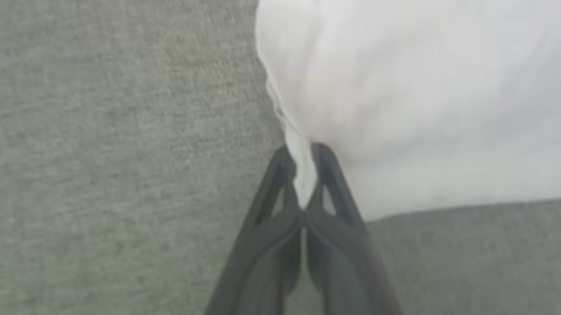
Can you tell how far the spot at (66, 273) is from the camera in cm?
11.5 centimeters

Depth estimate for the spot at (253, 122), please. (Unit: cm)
11.8 centimeters

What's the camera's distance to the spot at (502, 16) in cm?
11.4 centimeters

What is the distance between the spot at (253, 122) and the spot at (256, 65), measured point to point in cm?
1.6 centimeters

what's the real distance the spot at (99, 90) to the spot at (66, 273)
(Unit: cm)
4.7 centimeters

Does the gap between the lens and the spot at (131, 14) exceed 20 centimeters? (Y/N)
N

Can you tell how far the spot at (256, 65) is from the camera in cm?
12.0 centimeters

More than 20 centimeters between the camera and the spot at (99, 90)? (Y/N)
N

